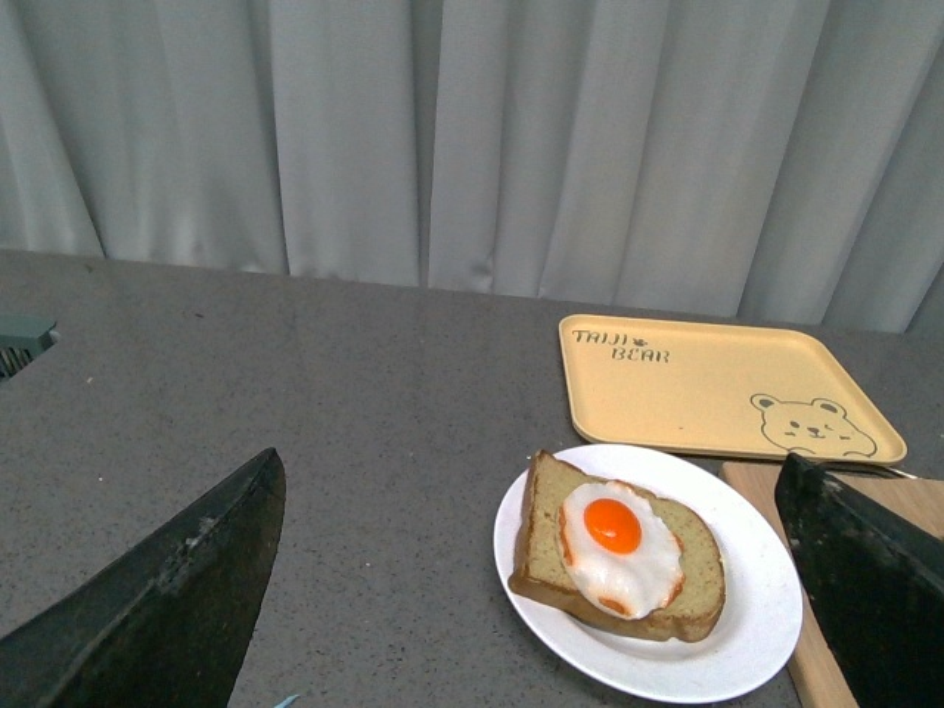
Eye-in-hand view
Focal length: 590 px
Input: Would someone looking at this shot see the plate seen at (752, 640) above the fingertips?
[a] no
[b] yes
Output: a
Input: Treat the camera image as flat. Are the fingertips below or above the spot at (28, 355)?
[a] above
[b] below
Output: b
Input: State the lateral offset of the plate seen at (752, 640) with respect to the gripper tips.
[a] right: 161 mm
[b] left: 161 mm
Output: a
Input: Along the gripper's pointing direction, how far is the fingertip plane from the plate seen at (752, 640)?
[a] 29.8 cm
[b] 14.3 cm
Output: b
